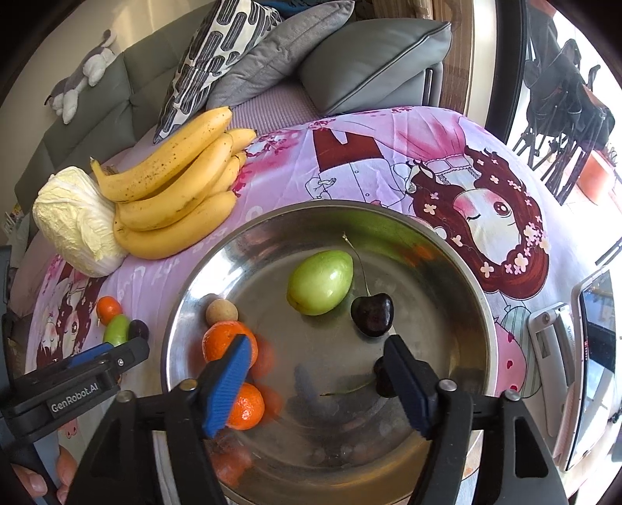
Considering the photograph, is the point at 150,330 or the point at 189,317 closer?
the point at 189,317

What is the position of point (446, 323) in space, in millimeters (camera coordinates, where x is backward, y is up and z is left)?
(-148, -35, -93)

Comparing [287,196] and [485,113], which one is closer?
[287,196]

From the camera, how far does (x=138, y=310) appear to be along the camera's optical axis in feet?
0.70

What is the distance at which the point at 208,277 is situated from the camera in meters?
0.19

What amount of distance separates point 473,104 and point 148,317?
2.982 ft

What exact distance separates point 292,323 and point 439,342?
111 mm

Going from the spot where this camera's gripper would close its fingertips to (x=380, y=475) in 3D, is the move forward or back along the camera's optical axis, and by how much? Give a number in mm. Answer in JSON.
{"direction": "back", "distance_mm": 19}

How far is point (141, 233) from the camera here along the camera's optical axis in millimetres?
226

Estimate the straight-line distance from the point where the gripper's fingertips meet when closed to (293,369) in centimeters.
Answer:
5.1

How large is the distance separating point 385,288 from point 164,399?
16.1 centimetres

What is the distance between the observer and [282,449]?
0.445 feet

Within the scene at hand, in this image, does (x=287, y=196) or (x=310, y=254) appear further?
(x=287, y=196)

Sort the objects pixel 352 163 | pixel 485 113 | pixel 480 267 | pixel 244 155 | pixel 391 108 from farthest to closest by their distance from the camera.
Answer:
pixel 485 113
pixel 391 108
pixel 244 155
pixel 352 163
pixel 480 267

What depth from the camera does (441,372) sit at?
0.14 metres

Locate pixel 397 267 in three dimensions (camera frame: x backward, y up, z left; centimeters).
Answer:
(-18.0, 0.5, -6.5)

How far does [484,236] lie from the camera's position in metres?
0.18

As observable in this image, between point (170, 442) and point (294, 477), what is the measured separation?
12.5 cm

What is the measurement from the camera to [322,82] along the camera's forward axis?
1.101 ft

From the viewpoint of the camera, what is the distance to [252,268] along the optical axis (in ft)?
0.66

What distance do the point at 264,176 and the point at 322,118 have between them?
0.19 meters

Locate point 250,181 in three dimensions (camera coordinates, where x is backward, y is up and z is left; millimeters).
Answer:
(-279, 116, 82)

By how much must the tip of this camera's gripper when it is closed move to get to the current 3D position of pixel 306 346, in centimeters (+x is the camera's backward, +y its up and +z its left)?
(-4.2, -1.7, 0.8)

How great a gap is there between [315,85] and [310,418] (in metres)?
0.51

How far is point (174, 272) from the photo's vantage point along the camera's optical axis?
9.05 inches

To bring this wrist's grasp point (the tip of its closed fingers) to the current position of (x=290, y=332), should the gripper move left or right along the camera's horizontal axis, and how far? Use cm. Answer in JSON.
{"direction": "left", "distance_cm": 2.0}

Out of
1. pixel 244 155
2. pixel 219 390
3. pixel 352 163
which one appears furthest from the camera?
pixel 244 155
